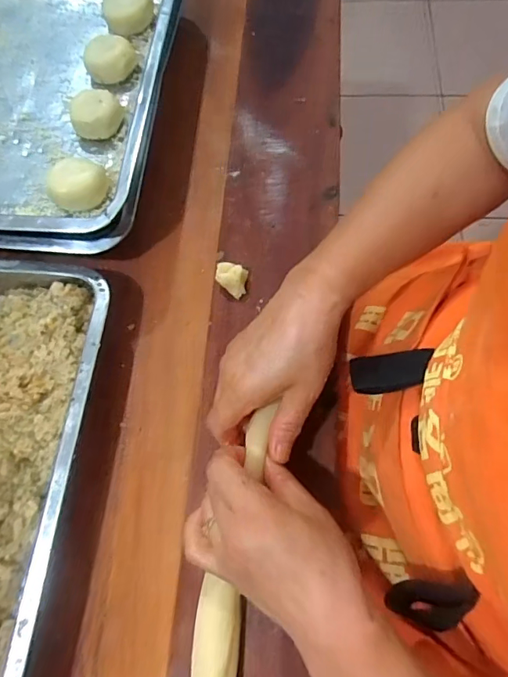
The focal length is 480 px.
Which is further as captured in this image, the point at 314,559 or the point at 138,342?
the point at 138,342

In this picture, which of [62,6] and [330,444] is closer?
[330,444]

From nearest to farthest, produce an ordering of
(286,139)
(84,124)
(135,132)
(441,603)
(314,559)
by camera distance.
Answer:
(314,559), (441,603), (135,132), (84,124), (286,139)

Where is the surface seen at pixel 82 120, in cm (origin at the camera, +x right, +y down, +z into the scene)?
(-17.1, -22.4, 46.3)

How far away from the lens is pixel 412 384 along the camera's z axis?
0.36 meters

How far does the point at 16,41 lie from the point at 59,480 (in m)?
0.50

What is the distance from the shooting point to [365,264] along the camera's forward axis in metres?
0.35

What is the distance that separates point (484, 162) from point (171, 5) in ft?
1.26

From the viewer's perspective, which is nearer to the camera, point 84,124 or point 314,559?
point 314,559

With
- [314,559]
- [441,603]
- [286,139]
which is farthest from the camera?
[286,139]

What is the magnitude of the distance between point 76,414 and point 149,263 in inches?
6.46

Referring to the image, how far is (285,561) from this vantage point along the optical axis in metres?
0.31

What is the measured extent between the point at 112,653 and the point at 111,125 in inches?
18.06

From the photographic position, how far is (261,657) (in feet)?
1.26

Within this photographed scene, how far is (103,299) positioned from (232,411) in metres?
0.15

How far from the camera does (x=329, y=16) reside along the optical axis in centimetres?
56.8

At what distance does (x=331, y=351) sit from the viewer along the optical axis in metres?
0.35

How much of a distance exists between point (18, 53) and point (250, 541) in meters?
0.57

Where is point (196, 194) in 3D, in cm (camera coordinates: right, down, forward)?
(-6.0, -15.8, 49.4)

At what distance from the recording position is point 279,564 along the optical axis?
0.31 meters

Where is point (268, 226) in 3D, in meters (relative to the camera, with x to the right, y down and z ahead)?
(0.016, -0.120, 0.480)

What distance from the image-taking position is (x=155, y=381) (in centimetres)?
43.9

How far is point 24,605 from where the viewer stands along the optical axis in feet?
1.17
